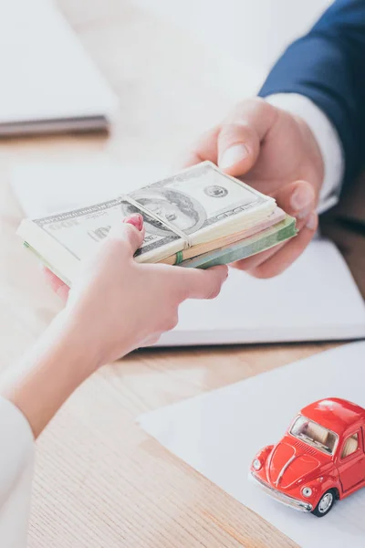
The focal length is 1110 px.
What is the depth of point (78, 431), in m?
0.62
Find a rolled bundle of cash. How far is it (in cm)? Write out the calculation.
Location: (171, 222)
Opposite edges: (20, 236), (294, 219)
Size in pixels = √((294 - 20)² + (236 - 219)²) = 275 px
Real size ≈ 15.5 cm
Distance = focal length × real size / size in pixels = 1110 × 15.5 / 275 = 62.6 cm
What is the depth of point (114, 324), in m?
0.52
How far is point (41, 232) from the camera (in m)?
0.60
